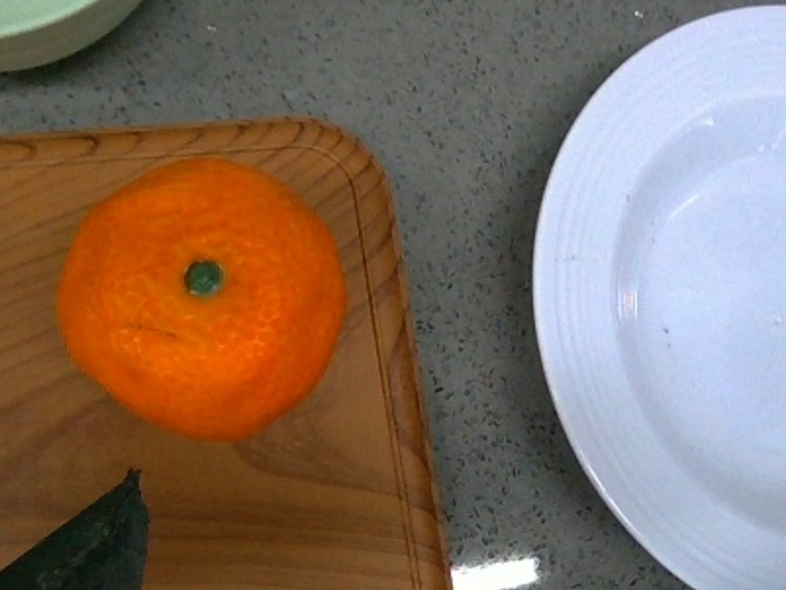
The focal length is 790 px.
Of left or right, which half of the picture lacks the orange at (204,283)?
(A) left (B) right
Answer: (B) right
Which border of the frame, right or left, lies nearest the plate at (779,291)?
(A) right (B) left
Answer: (A) right
In a left-to-right scan of the image, is the orange at (204,283) met after or before the midpoint?
(A) after (B) before
Answer: (B) before
Is more or less of the plate at (779,291) found on the photo's left half than on its right half?
(A) more (B) less
Answer: (B) less
